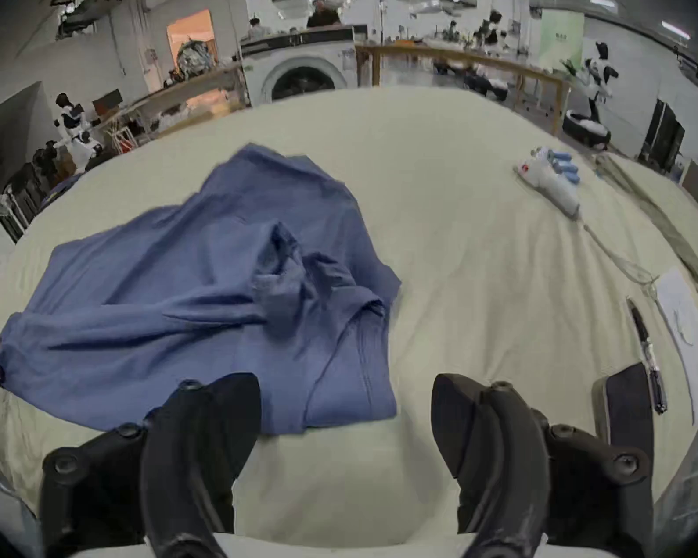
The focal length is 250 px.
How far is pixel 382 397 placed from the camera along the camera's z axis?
15.2 centimetres

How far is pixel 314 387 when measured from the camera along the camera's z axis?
0.157m

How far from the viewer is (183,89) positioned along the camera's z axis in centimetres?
93.4

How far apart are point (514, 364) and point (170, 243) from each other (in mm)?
369

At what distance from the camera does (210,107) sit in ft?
4.610

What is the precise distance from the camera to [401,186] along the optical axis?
0.981 feet

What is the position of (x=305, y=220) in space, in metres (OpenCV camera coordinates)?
(-0.045, -0.060, 0.251)

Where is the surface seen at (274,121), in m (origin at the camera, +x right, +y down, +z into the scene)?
(-0.188, -0.394, 0.524)

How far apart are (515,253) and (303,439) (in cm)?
25.3

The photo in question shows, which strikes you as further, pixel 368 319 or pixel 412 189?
pixel 412 189

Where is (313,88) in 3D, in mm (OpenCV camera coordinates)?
(-191, -1031, 1081)

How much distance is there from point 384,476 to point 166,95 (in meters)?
1.784

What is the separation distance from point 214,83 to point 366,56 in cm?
89.7

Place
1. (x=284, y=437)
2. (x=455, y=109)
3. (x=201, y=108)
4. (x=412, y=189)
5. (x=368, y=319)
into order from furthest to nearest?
(x=201, y=108), (x=455, y=109), (x=412, y=189), (x=368, y=319), (x=284, y=437)

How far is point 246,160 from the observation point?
269 mm

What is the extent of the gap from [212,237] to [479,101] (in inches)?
34.55

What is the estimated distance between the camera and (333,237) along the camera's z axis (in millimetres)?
233

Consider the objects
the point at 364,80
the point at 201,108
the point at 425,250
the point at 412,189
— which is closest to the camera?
the point at 425,250

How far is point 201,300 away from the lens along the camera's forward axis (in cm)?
19.1

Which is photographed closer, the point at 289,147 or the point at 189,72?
the point at 289,147

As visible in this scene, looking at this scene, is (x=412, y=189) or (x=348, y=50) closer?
(x=412, y=189)

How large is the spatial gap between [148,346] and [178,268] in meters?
0.093

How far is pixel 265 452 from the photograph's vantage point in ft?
0.454
